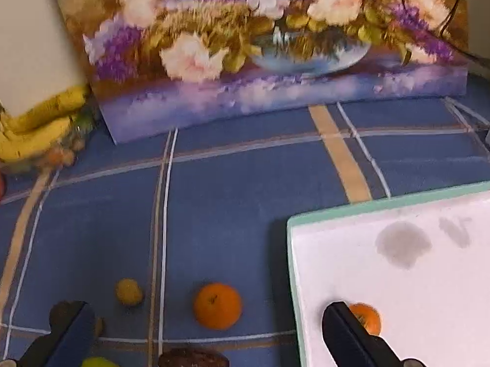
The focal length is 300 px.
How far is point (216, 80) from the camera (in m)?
0.369
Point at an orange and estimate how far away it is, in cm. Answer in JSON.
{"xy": [217, 302], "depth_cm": 22.8}
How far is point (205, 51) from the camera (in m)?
0.343
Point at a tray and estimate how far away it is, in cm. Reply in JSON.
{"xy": [441, 262], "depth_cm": 21.6}
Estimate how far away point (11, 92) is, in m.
0.433
